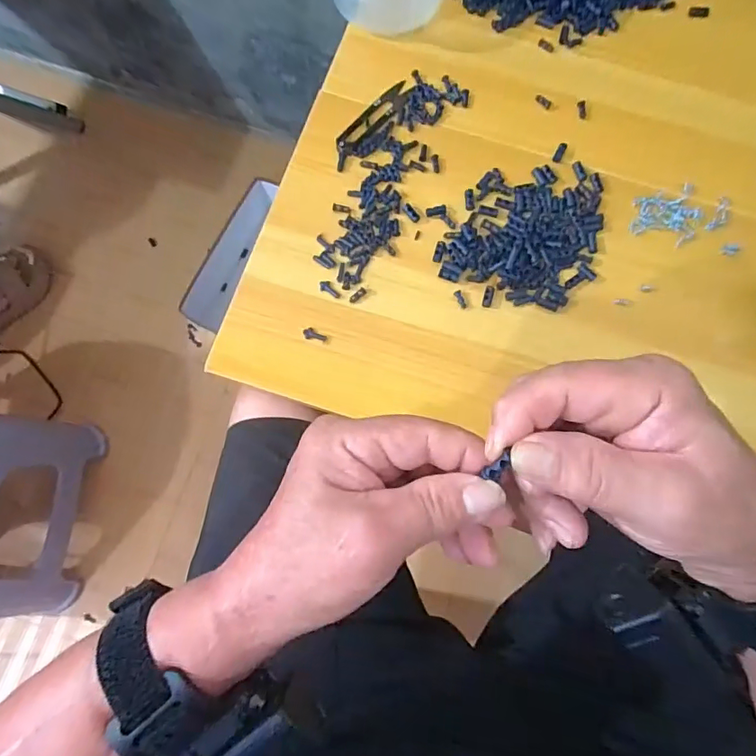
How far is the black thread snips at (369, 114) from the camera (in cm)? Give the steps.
Edges: (337, 150), (406, 83)
True size ≈ 9.1 cm
Size in the image = √((406 − 337)² + (150 − 83)²) = 96 px
Focal length ≈ 510 px
Distance from the camera = focal length × true size ÷ size in the image = 510 × 9.1 ÷ 96 = 48.3 cm
